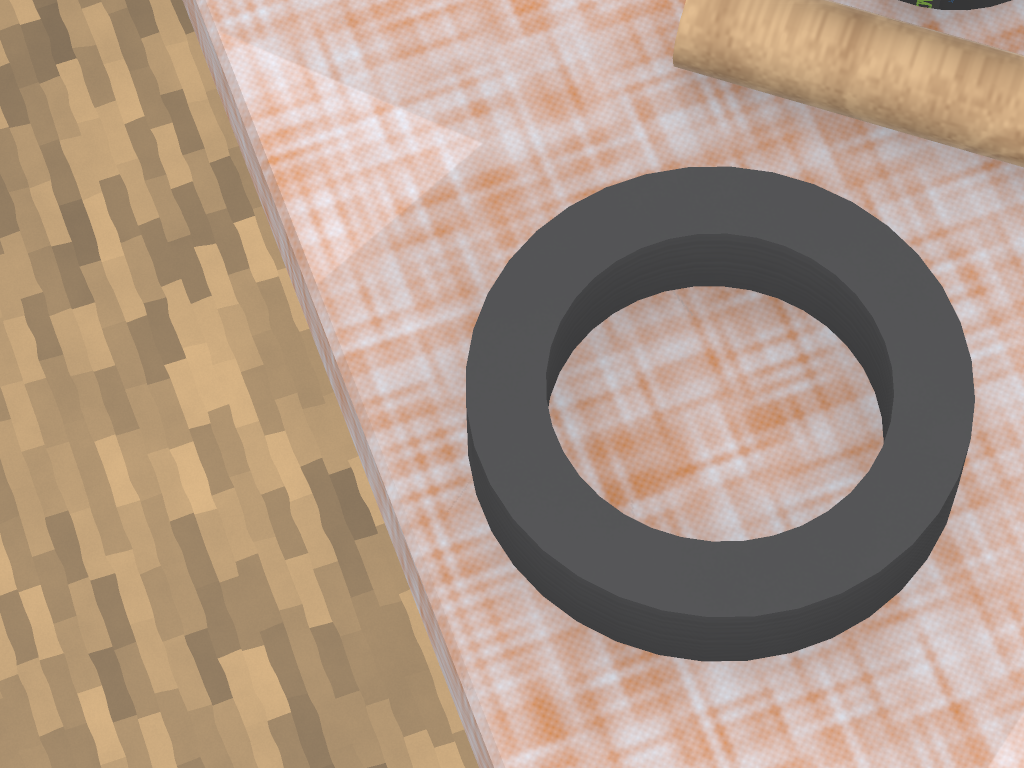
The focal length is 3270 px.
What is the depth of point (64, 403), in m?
1.515
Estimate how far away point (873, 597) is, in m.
0.704
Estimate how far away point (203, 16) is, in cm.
79.0
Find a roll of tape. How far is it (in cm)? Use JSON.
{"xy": [762, 255], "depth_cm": 73.7}
